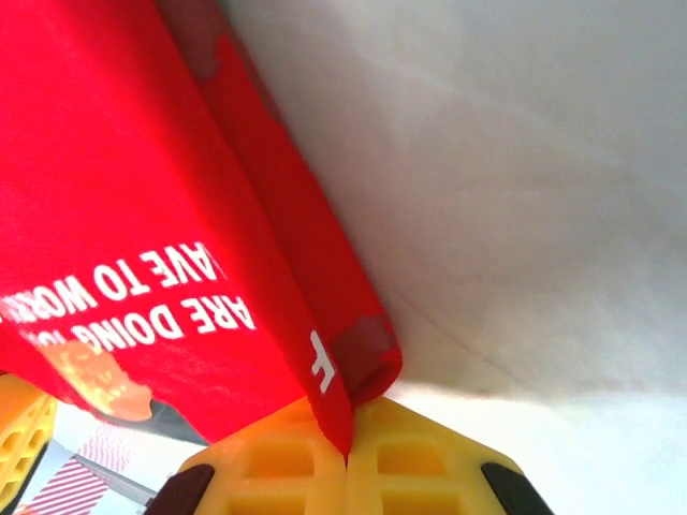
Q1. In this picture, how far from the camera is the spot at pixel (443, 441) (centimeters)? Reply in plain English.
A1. The spot at pixel (443, 441) sits 6.9 cm from the camera.

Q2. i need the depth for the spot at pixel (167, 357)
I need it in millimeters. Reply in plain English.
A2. The spot at pixel (167, 357) has a depth from the camera of 102 mm.

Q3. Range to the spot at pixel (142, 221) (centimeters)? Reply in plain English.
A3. In this image, the depth of the spot at pixel (142, 221) is roughly 7.8 cm.

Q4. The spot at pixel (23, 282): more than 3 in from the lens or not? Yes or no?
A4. Yes

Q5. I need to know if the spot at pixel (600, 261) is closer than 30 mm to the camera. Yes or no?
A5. No

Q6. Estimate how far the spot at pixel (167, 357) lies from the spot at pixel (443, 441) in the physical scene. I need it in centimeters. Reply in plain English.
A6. The real-world distance between the spot at pixel (443, 441) and the spot at pixel (167, 357) is approximately 6.7 cm.

